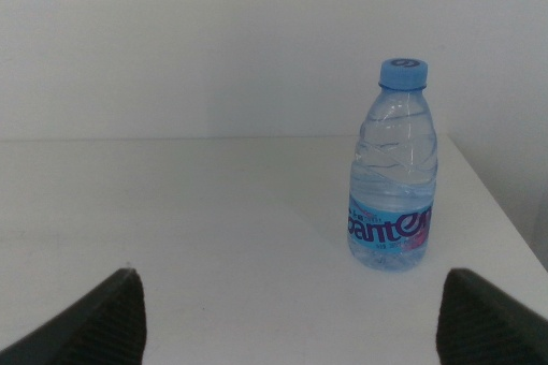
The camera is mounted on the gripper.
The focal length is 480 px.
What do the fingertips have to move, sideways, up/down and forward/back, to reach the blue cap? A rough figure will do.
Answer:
right 9 centimeters / up 3 centimeters / forward 24 centimeters
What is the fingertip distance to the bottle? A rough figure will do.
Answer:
26 centimeters
